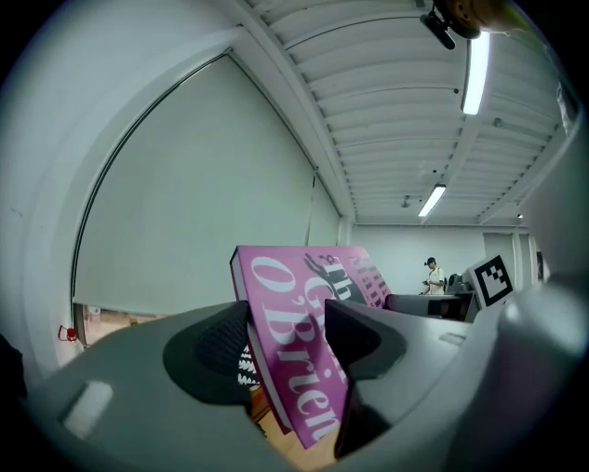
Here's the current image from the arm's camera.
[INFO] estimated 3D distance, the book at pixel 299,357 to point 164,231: 73 cm
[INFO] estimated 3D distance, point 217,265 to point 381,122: 227 cm
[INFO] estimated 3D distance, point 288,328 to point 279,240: 118 cm
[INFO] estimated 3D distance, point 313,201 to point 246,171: 118 cm
